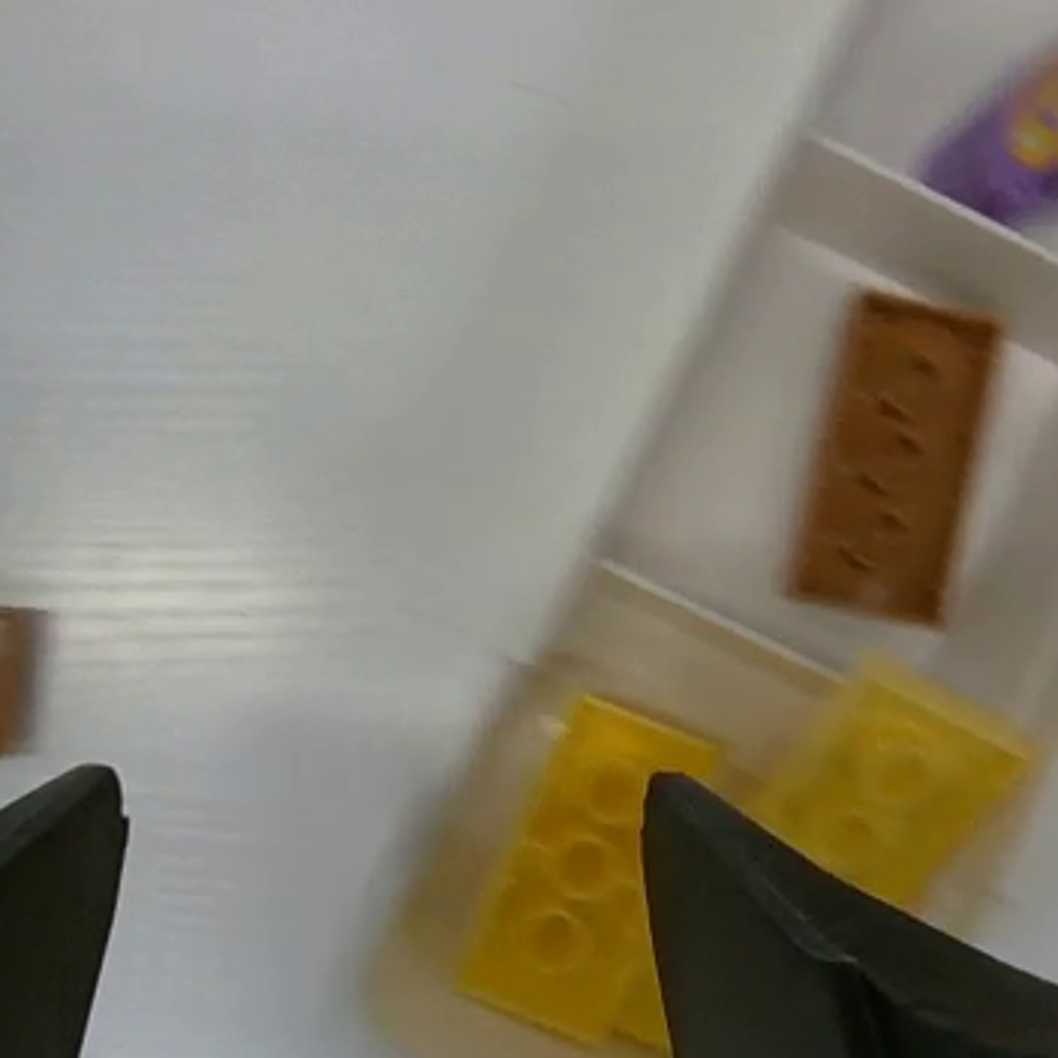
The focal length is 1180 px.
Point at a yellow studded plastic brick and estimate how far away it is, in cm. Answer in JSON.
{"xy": [900, 767], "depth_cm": 20.7}
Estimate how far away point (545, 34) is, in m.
0.252
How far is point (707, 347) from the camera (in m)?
0.250
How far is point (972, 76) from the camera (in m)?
0.251
